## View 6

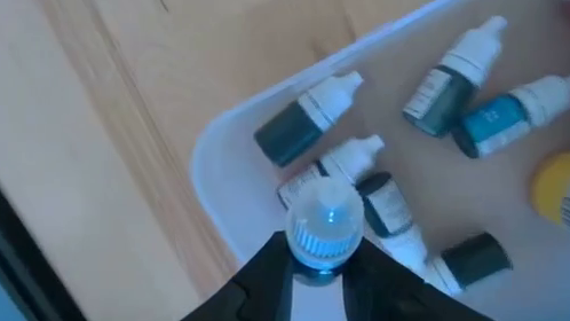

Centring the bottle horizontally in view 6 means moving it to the left.
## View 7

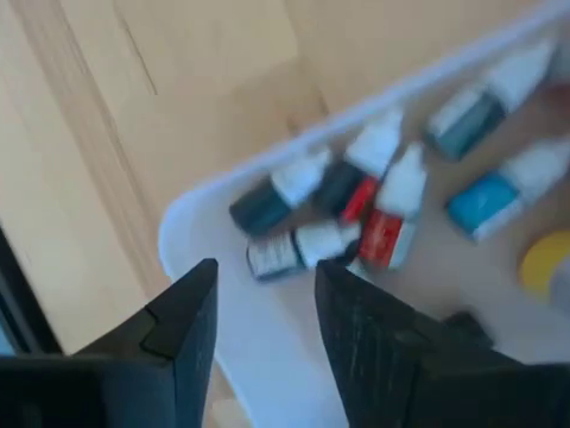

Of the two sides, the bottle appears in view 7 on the right.
